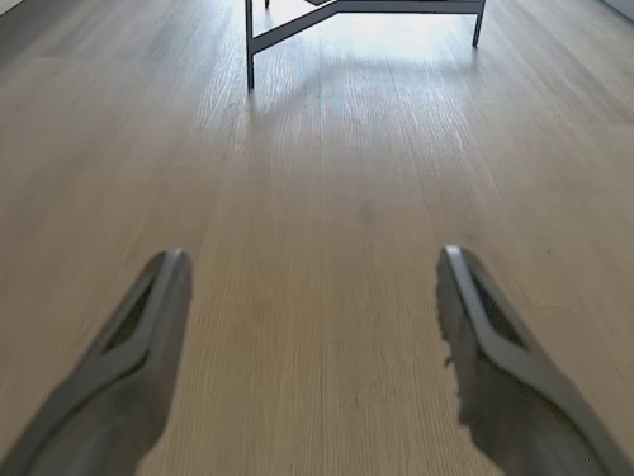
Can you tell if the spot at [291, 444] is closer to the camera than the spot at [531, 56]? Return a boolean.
True
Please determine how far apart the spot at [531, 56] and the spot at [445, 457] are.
124.7 cm.
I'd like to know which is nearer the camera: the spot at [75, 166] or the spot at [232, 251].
The spot at [232, 251].
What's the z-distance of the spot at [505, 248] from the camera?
94.6 cm.
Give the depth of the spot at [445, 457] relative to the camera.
65.9 cm.
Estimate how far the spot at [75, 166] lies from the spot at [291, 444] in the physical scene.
71.3 cm.
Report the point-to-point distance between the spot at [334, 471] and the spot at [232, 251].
38.6 cm.
